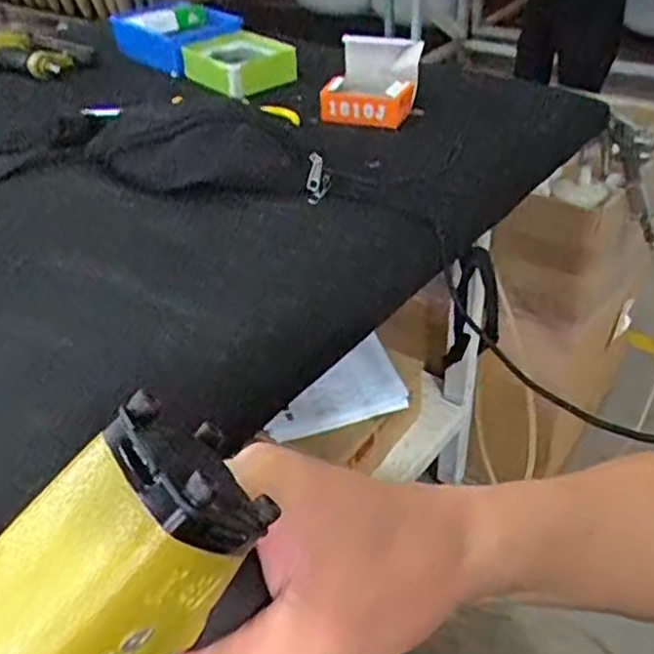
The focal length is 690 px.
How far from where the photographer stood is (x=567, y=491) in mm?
310

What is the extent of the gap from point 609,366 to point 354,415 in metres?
0.48

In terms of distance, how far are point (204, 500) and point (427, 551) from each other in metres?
0.11

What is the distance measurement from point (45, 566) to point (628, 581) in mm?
251

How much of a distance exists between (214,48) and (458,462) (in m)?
0.82

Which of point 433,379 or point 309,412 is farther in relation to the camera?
point 433,379

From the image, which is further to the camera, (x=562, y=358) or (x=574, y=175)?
(x=562, y=358)

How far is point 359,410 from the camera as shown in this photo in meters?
1.06

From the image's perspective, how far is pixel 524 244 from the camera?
96.0 cm

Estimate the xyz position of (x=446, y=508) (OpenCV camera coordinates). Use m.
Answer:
(0.046, 0.069, 0.265)

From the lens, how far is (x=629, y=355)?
122.3cm

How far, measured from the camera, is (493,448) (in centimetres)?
123.3

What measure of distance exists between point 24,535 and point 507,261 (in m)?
0.89

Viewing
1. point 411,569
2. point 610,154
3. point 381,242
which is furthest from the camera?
point 610,154

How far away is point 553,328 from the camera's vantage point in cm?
111.0

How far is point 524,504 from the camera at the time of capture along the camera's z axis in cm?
28.8

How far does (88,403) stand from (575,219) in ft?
2.25

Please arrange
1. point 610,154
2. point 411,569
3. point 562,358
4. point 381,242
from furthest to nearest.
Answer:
point 562,358, point 610,154, point 381,242, point 411,569

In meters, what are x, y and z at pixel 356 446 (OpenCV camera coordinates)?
(0.045, 0.181, 1.053)

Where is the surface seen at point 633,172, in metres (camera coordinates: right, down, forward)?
(0.446, -0.225, 1.012)

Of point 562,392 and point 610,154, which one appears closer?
point 610,154

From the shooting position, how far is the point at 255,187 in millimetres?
717

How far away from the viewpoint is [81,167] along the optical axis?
75.1 centimetres
